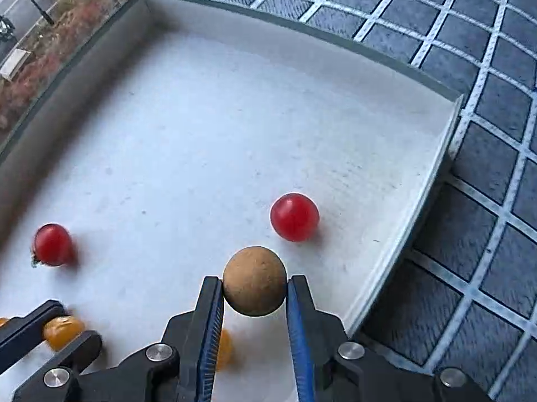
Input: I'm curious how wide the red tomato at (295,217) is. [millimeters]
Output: approximately 21 millimeters
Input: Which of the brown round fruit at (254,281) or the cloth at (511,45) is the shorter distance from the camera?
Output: the brown round fruit
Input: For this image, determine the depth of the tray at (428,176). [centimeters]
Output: approximately 11.7 centimeters
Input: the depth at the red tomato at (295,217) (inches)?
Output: approximately 5.4 inches
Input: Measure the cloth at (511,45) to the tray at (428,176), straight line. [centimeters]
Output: approximately 15.1 centimeters
